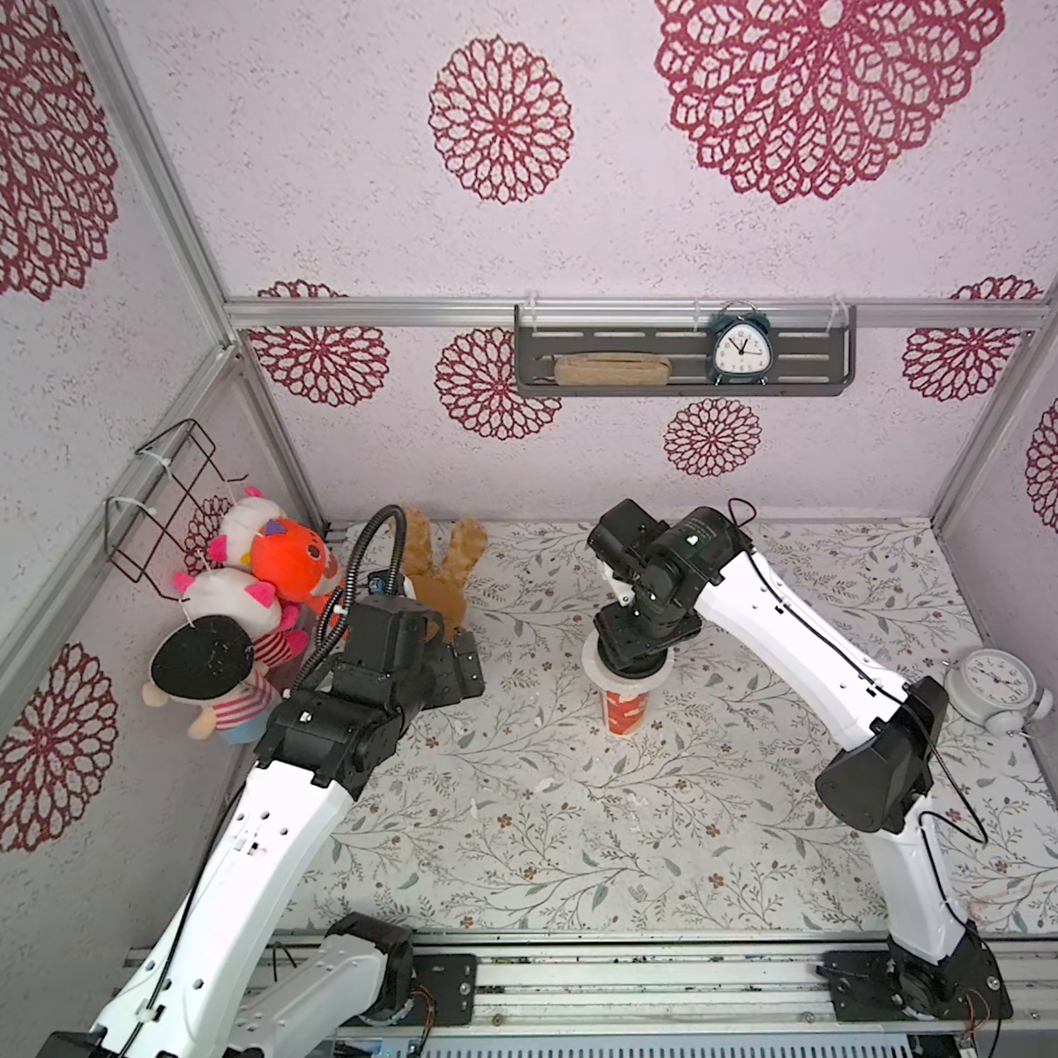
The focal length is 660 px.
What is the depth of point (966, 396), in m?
1.089
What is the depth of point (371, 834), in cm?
87.6
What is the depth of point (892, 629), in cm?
109.1
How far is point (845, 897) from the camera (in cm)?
82.4
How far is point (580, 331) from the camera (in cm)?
95.9
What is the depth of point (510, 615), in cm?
110.8
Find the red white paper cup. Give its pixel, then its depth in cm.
(625, 715), 89.9 cm
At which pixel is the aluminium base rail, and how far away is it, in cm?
(1053, 984), 77.2 cm
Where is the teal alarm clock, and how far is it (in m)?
(741, 348), 0.915 m
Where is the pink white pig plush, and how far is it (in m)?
(271, 624), 0.887 m
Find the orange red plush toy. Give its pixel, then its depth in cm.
(277, 551), 88.4 cm
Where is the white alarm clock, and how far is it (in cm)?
(1001, 692), 96.4 cm
